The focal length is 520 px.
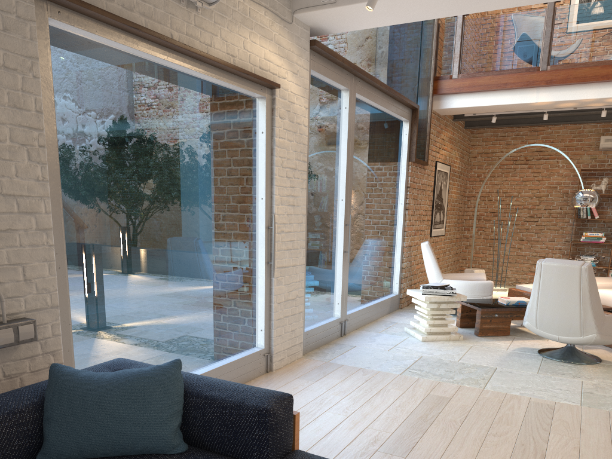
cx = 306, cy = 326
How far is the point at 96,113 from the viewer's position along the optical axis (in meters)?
2.74

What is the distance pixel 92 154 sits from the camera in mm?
2747

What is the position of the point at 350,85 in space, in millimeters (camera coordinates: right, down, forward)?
(447, -2423, 5229)

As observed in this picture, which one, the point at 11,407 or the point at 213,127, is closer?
the point at 11,407

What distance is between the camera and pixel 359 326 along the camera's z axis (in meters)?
6.27

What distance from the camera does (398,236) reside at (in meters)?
7.29

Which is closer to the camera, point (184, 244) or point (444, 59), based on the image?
point (184, 244)

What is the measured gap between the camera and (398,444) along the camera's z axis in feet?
10.4

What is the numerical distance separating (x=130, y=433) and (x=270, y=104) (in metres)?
2.97

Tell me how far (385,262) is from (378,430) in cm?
396

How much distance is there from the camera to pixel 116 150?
2.88m

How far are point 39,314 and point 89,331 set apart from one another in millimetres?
403

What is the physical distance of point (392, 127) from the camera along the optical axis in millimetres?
6585

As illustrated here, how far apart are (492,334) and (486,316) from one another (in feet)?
0.79

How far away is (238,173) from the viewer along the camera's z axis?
3.89 metres

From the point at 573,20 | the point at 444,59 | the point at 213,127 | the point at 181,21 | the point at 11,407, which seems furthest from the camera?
the point at 444,59

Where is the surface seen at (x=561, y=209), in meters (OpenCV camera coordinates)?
(4.74, -2.17, 9.67)

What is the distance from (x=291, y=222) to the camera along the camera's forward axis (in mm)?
4465

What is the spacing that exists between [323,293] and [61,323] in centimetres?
315

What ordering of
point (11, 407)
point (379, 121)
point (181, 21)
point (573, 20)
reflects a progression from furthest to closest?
point (573, 20) > point (379, 121) > point (181, 21) > point (11, 407)

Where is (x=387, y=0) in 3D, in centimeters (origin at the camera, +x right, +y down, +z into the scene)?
(59, -235, 375)

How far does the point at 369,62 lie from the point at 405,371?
455 cm

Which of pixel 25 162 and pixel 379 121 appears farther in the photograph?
pixel 379 121
